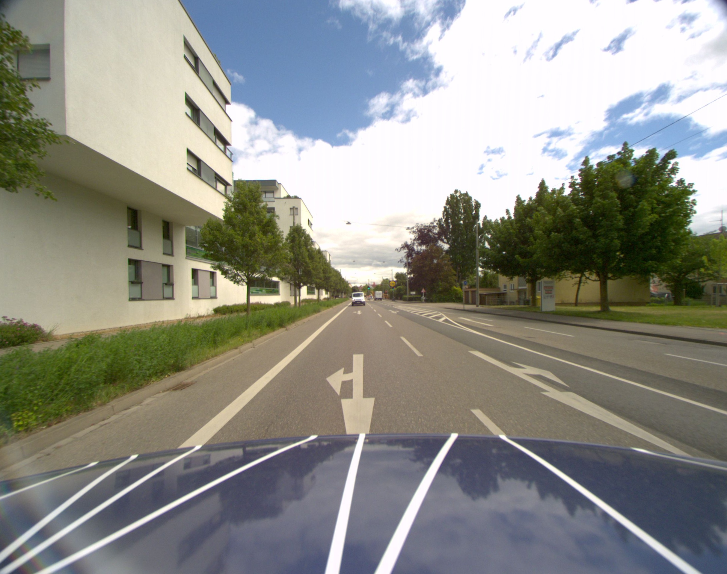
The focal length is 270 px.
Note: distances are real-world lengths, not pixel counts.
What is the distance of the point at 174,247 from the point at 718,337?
2700 cm

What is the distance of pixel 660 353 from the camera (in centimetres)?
770

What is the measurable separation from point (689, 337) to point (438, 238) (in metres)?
59.6

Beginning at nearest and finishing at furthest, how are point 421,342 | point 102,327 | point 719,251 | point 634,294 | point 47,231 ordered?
point 421,342, point 47,231, point 102,327, point 719,251, point 634,294

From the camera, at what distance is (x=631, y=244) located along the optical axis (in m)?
15.1

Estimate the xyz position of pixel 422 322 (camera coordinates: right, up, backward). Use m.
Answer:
(3.30, -2.05, -15.34)

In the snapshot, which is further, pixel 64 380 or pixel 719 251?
pixel 719 251

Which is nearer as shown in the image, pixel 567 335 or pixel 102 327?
pixel 567 335

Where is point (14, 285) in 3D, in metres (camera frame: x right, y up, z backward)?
(-12.51, 0.03, -9.76)

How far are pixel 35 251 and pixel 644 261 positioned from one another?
29693 millimetres

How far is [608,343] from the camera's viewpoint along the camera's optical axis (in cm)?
936

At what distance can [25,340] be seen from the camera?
8.68 meters

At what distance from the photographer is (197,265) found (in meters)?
20.8

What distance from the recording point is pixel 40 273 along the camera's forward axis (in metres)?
10.6

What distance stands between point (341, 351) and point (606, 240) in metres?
16.2

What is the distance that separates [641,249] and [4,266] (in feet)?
94.4

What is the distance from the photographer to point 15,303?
975 cm

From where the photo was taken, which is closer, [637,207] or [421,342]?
[421,342]

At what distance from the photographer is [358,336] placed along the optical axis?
1099cm

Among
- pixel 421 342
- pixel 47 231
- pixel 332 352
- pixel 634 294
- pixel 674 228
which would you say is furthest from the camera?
pixel 634 294

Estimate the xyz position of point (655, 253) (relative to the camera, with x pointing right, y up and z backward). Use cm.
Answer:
(1581, 181, -1489)

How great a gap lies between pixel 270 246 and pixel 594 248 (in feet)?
58.5

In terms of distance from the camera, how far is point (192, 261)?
20157mm
